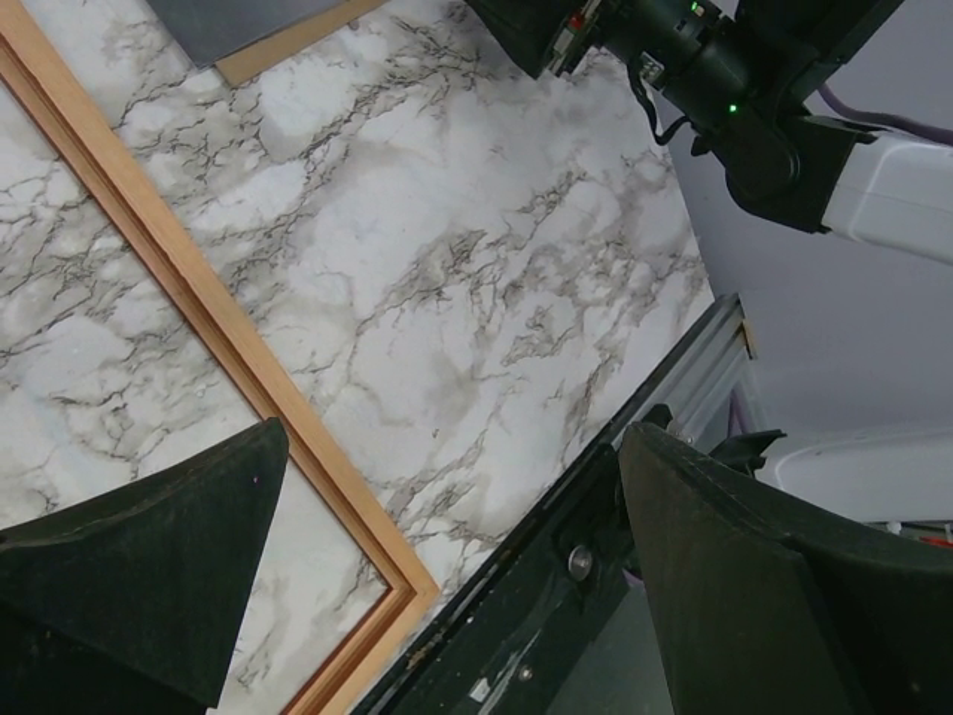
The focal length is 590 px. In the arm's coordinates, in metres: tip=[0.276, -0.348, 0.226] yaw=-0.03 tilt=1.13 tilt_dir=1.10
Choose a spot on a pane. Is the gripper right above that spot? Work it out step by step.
Pane: pixel (113, 393)
Going straight down, the gripper lands at: (201, 427)
Gap right in the image ≈ -0.041 m
Gap up in the image ≈ 0.017 m
Image right, in the arm's axes = (cos(yaw), sin(yaw)) = (cos(-0.03), sin(-0.03)) = (1.000, -0.030)
Image up, in the arm's axes = (-sin(yaw), cos(yaw)) = (0.030, 1.000)
Move = gap right × image right + gap up × image up = -0.041 × (1.000, -0.030) + 0.017 × (0.030, 1.000) = (-0.040, 0.018) m
New position = tip + move = (0.276, -0.348) + (-0.040, 0.018) = (0.236, -0.330) m
Length of the move = √((-0.040)² + 0.018²) = 0.044 m
Lined up (within 0.02 m)? 0.044 ≥ 0.02, so no
